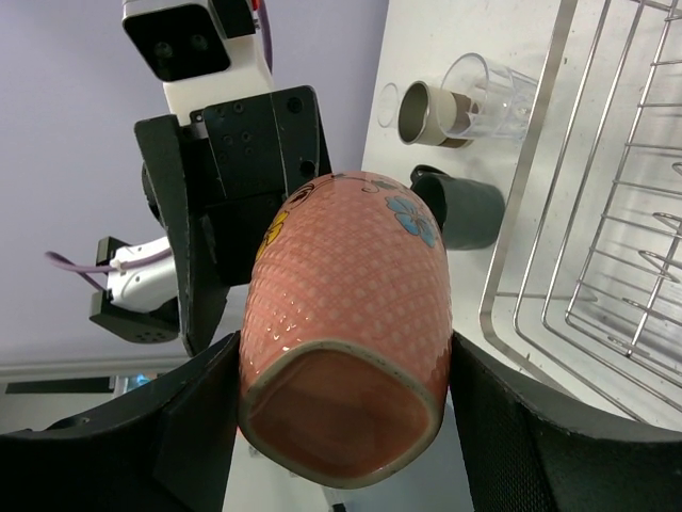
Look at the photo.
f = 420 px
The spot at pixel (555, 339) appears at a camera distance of 420 millimetres.
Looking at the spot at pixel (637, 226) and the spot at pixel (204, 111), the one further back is the spot at pixel (637, 226).
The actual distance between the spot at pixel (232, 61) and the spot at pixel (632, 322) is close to 362 millimetres.
